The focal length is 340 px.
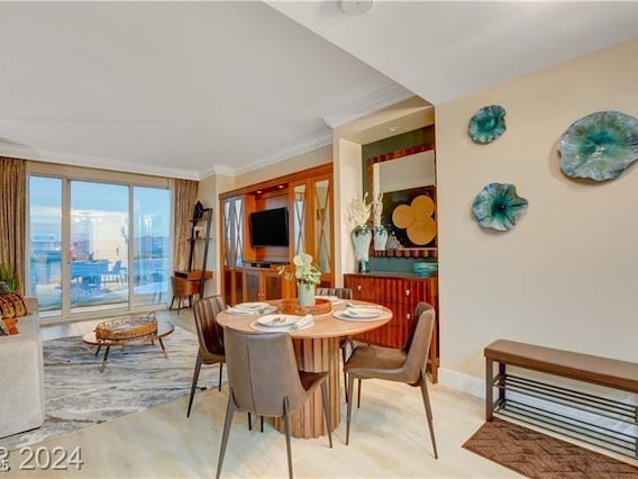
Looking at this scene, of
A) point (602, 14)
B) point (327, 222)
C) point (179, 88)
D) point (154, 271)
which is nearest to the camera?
point (602, 14)

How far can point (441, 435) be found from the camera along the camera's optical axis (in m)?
2.24

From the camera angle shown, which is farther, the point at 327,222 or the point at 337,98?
the point at 327,222

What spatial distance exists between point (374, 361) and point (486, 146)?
1.91 m

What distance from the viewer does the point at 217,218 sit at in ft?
20.9

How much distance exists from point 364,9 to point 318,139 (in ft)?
10.0

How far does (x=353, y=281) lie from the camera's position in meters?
3.60

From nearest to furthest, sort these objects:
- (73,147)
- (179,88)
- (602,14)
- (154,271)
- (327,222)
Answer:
(602,14), (179,88), (327,222), (73,147), (154,271)

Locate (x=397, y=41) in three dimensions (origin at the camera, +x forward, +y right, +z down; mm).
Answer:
(2104, 479, -1227)

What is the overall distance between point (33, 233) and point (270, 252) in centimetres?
393

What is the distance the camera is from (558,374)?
2143mm

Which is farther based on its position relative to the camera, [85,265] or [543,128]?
[85,265]

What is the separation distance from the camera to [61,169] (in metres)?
5.58

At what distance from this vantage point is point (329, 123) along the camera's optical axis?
393 cm

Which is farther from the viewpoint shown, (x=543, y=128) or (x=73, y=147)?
(x=73, y=147)

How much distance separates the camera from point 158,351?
391 cm

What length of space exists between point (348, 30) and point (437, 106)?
137 centimetres

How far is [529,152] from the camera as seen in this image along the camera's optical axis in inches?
99.7

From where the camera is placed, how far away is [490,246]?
2.76 meters

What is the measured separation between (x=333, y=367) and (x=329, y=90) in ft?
8.24

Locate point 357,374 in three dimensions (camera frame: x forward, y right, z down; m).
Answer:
(2.08, 0.23, 0.83)

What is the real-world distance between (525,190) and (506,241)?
400mm

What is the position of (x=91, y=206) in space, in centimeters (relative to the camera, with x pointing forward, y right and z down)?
(597, -415, -60)
